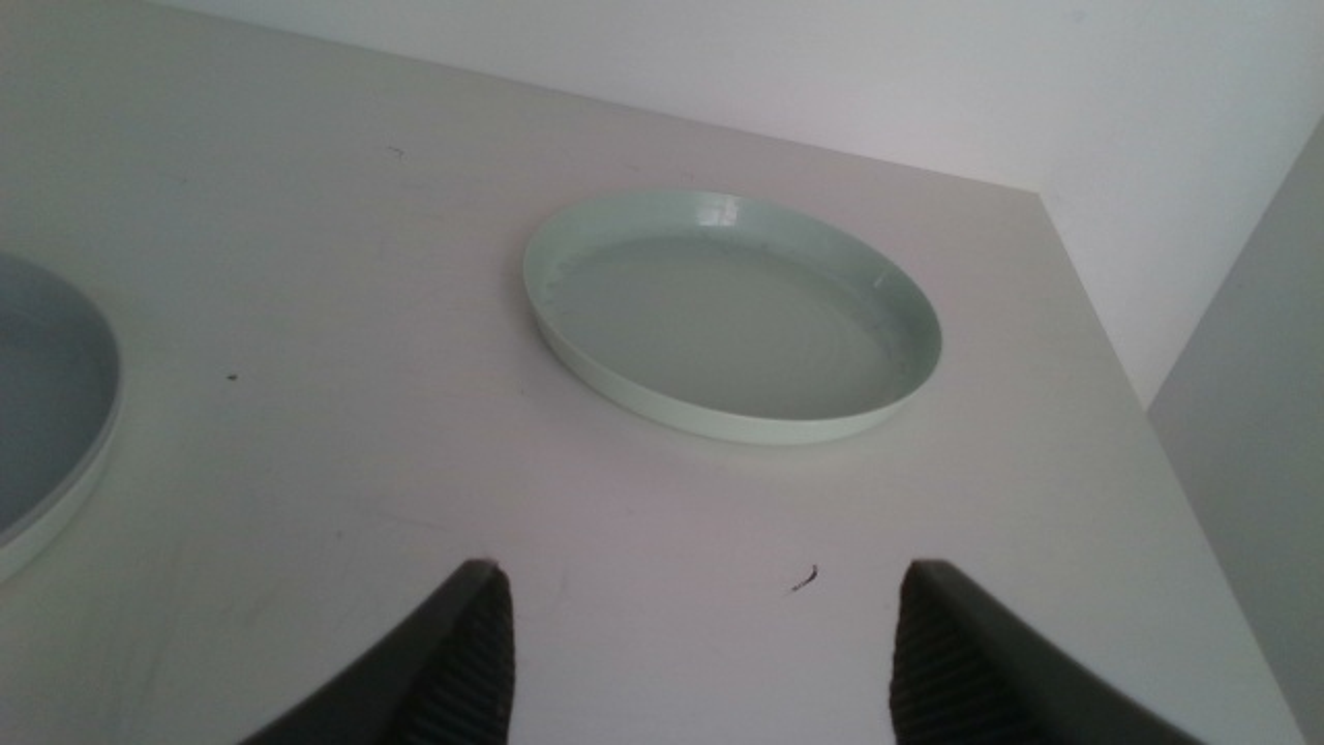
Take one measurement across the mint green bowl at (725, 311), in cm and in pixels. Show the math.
True size ≈ 18.0 cm
Edges: (523, 271), (935, 363)
Apparent size = √((935 - 523)² + (363 - 271)²) = 422 px
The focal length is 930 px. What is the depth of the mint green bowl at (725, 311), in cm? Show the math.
Depth = focal length × true size / apparent size = 930 × 18.0 / 422 = 39.7 cm
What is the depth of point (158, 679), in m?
0.23
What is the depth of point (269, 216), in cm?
42.9
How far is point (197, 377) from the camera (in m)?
0.33
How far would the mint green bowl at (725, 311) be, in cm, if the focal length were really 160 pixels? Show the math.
Depth = focal length × true size / apparent size = 160 × 18.0 / 422 = 6.8 cm
